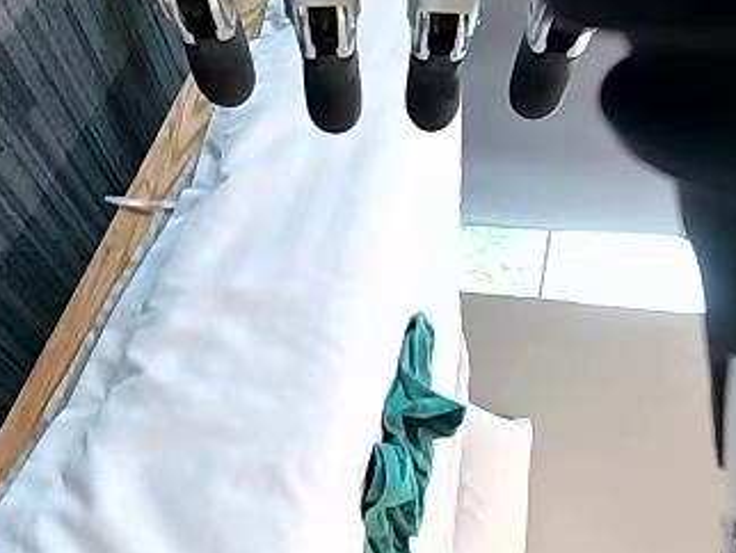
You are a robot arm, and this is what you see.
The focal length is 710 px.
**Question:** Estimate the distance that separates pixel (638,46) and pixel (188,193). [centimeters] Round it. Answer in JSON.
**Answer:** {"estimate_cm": 70}

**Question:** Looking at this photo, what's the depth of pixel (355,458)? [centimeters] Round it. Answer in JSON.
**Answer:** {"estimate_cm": 63}

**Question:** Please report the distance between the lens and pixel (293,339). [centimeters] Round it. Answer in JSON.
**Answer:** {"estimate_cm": 63}

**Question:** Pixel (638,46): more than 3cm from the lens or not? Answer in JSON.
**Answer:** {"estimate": true}

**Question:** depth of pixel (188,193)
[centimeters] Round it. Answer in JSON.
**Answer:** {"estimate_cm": 74}

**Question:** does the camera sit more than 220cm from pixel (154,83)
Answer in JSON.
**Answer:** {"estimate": false}

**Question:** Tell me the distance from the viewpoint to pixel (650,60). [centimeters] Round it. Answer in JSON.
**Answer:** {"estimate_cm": 7}

